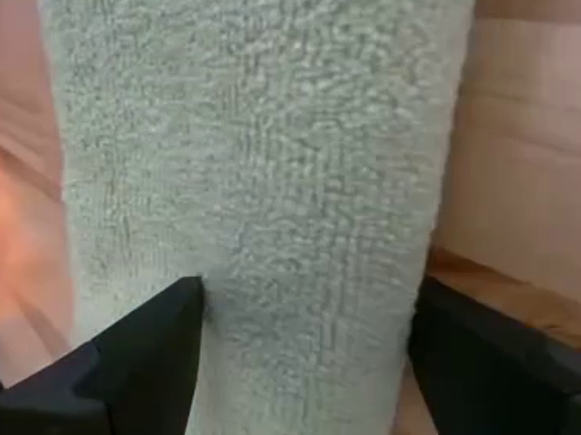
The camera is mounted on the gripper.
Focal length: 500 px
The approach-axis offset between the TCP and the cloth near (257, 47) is 0.9 centimetres.
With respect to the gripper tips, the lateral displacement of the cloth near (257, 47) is 1.1 centimetres to the left.
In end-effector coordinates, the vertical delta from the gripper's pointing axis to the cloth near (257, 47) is 5.1 centimetres up.
